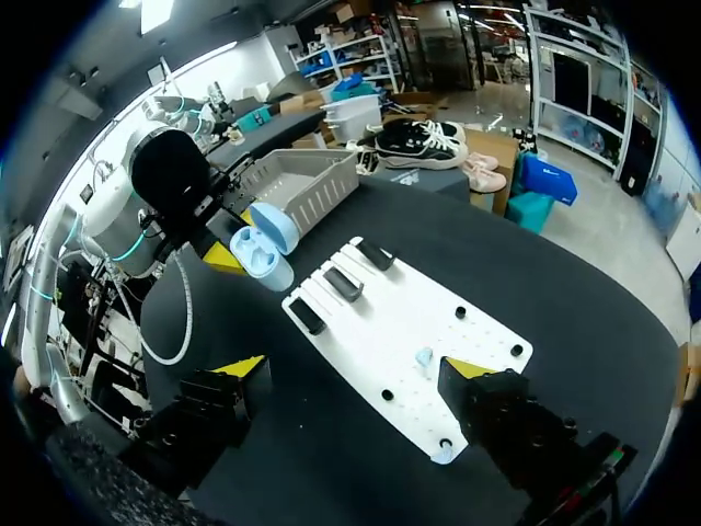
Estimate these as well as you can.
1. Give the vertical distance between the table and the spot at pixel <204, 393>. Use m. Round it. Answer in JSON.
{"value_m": 0.20}
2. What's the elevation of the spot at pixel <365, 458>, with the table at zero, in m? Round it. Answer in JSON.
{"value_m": 0.00}
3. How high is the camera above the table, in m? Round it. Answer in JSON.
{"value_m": 0.25}
